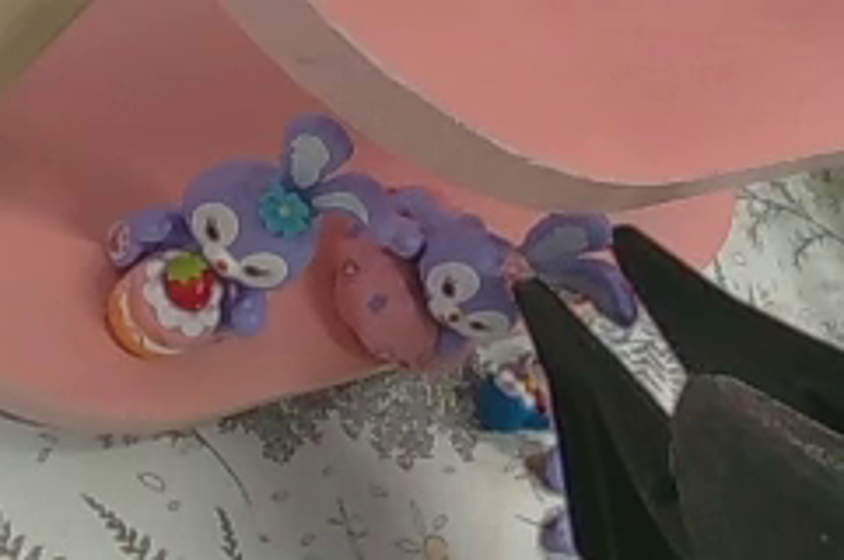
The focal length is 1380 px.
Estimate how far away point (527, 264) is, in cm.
38.1
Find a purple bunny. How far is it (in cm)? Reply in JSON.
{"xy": [246, 215], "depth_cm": 34.2}
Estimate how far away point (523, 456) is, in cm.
47.9
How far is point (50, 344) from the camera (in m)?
0.355
